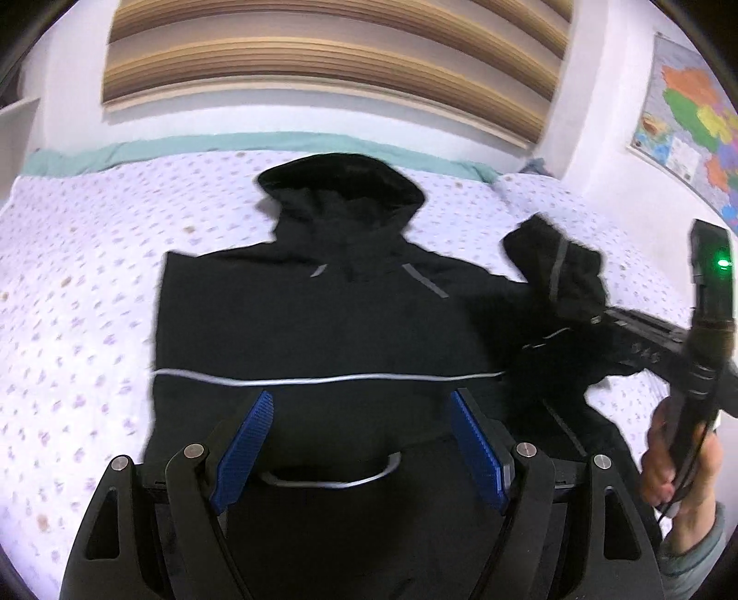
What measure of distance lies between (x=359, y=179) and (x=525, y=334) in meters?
0.35

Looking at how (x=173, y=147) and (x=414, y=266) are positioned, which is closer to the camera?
(x=414, y=266)

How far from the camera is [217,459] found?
2.51 inches

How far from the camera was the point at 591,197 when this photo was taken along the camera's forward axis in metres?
0.73

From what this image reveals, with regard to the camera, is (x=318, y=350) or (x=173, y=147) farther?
(x=173, y=147)

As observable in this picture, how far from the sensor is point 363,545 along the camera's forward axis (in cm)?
14.7

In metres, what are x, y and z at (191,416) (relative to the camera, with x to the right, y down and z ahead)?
(-0.121, 0.072, 0.163)

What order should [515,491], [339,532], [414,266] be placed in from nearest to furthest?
1. [515,491]
2. [339,532]
3. [414,266]

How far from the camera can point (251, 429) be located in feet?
0.28

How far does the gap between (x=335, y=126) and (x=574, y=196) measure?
0.74m

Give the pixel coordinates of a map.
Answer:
(692, 125)

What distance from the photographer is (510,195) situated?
2.362 ft

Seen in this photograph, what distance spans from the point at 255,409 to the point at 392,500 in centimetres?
14.5

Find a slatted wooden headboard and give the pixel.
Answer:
(323, 60)

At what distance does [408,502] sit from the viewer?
175mm

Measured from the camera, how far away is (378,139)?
719 millimetres

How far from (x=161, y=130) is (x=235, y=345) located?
745mm

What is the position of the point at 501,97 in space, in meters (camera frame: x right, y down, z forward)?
(0.438, -0.692, 0.639)

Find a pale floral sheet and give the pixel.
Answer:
[79,300]

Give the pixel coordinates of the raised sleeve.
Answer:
[554, 273]

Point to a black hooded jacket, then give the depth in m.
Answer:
(323,314), 0.274 m

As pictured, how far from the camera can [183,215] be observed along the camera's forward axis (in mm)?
375
